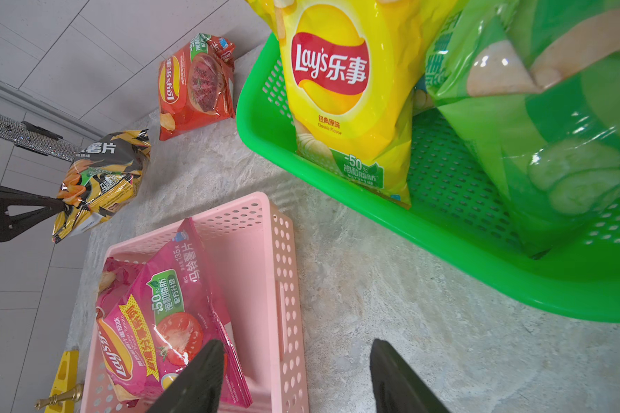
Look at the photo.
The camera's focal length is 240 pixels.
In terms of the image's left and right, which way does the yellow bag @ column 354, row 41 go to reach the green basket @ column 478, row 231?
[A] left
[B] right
[B] right
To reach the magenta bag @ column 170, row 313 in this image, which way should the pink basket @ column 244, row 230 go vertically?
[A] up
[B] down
[B] down
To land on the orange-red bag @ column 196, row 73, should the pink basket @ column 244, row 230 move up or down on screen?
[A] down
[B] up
[B] up
